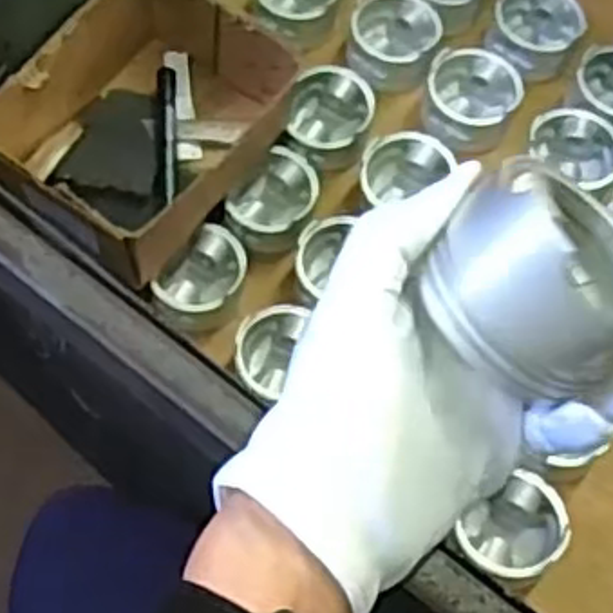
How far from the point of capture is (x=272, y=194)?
877 millimetres

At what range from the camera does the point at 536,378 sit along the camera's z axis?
0.363m

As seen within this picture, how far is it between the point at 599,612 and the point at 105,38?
0.578 metres

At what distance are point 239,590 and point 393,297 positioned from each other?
0.110 m

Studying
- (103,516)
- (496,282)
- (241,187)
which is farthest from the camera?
(241,187)

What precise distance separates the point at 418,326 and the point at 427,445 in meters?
0.042

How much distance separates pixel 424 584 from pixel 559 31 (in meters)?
0.687

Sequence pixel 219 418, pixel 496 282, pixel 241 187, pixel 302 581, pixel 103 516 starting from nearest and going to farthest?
pixel 302 581
pixel 496 282
pixel 219 418
pixel 103 516
pixel 241 187

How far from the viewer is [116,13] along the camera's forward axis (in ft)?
2.771

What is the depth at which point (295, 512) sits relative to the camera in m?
0.335

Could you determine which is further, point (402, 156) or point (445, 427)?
point (402, 156)

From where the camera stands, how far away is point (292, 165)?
2.850 feet

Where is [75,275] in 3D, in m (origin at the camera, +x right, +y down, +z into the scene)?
(-0.094, -0.012, 0.422)

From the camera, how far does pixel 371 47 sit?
3.004ft

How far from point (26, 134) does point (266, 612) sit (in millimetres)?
576

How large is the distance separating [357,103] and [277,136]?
0.076m

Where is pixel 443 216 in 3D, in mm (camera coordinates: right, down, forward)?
(48, -32, 372)

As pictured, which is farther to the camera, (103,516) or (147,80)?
(147,80)

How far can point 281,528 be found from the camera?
0.332 metres

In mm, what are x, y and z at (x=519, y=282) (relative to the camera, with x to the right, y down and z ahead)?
(72, -8, 360)

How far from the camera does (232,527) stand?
335 mm

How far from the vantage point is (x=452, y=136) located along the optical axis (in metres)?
0.888
